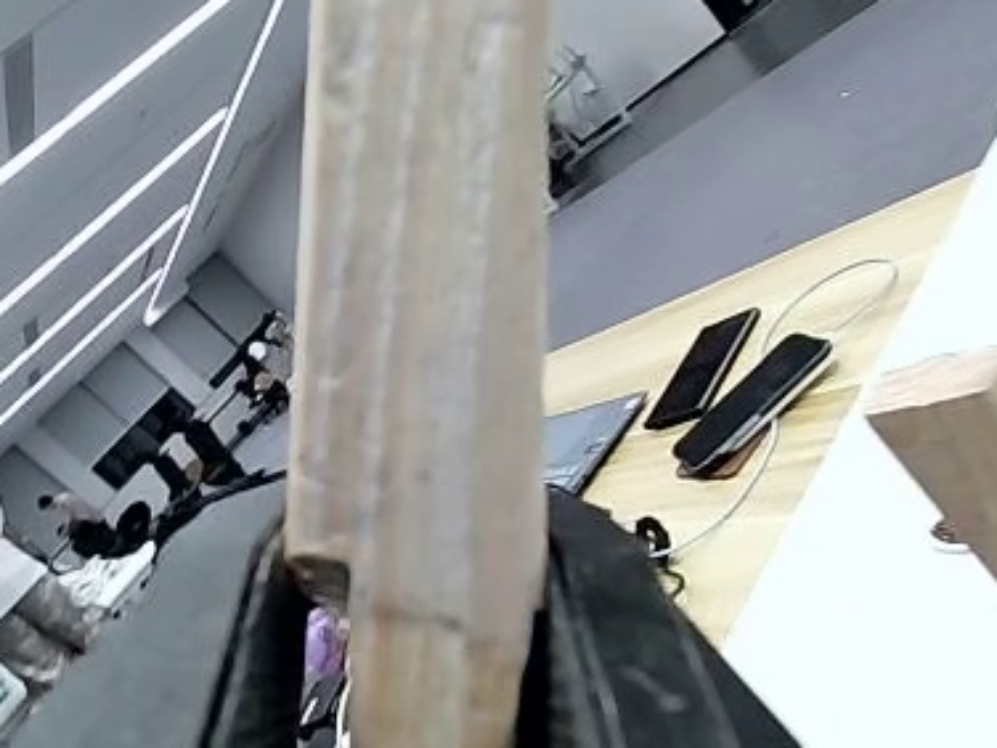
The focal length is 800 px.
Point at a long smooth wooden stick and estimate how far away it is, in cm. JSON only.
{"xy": [417, 460], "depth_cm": 6.9}
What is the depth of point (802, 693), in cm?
47.3
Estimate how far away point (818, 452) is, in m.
0.645
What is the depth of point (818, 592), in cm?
52.3
